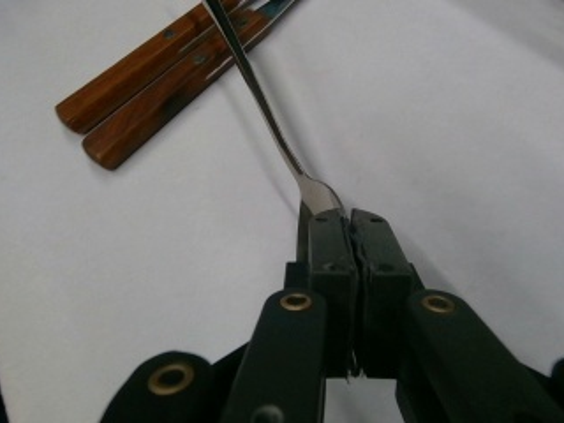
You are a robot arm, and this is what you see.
Operator: Pixel (520, 215) closer than pixel (385, 67)?
Robot: Yes.
Operator: What's the distance between pixel (37, 242) and pixel (520, 215)? I need it in metres. Use a full sentence.
Robot: The straight-line distance between pixel (37, 242) and pixel (520, 215) is 0.175 meters.
Operator: How much distance lies between pixel (485, 205) and pixel (81, 326), point to point? I need it in metres. Use a full sentence.
Robot: The distance of pixel (485, 205) from pixel (81, 326) is about 0.142 meters.
Operator: Tell me how far into the scene pixel (177, 274) sits, measured from the camera. I need it in metres. Use a full sentence.
Robot: Pixel (177, 274) lies at roughly 0.135 meters from the camera.
Operator: Next, the distance between pixel (385, 67) and pixel (0, 126). I need it in metres. Use a full sentence.
Robot: As the crow flies, pixel (385, 67) to pixel (0, 126) is 0.180 meters.
